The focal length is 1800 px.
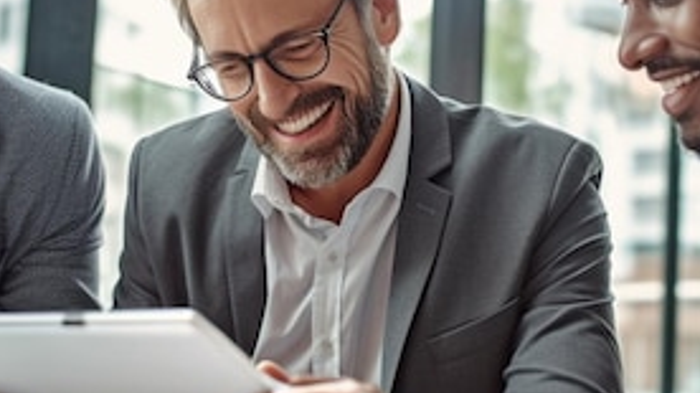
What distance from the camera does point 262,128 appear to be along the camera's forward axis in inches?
93.2

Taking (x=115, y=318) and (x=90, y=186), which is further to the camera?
(x=90, y=186)

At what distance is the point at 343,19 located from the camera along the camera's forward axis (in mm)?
2430

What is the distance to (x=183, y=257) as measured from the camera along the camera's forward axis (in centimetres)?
237

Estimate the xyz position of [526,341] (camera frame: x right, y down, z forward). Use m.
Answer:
(0.21, 0.17, 2.19)

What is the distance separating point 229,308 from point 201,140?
0.27 metres

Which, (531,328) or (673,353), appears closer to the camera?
(531,328)

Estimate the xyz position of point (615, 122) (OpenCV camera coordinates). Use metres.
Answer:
(0.83, -0.23, 5.67)

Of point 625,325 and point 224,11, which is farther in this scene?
point 625,325

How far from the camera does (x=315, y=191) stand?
2432 millimetres

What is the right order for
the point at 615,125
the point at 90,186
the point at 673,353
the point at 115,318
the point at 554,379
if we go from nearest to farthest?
the point at 115,318 < the point at 554,379 < the point at 90,186 < the point at 615,125 < the point at 673,353

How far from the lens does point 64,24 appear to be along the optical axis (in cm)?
357

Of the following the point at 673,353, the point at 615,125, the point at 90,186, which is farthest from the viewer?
the point at 673,353

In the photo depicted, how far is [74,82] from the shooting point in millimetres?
3541

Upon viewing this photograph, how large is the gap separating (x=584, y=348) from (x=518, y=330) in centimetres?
12

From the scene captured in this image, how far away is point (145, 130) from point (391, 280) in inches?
57.4

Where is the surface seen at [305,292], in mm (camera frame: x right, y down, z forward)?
(-58, 126, 2360)

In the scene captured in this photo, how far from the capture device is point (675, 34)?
2.16 meters

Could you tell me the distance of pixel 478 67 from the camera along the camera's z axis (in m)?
3.43

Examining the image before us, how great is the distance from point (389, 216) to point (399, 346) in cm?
23

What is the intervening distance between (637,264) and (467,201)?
14.5 ft

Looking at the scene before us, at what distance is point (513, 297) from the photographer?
222cm

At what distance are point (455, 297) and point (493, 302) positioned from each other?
0.05 meters
